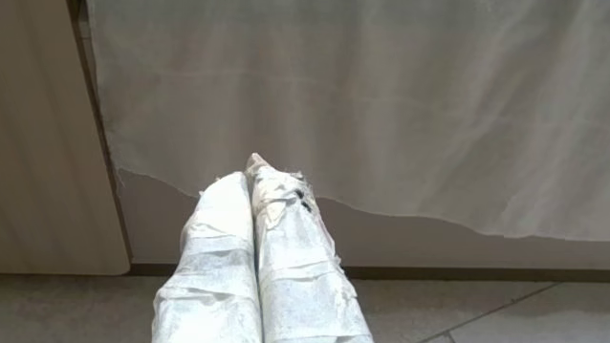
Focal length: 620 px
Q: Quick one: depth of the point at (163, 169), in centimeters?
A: 53.4 centimeters.
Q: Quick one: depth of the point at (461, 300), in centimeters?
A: 76.9 centimeters.
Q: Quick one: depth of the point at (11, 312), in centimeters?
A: 68.5 centimeters.
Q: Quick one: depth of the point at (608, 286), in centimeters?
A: 80.5 centimeters.
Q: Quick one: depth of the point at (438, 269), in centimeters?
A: 75.0 centimeters.
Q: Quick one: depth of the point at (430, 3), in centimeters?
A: 42.7 centimeters.
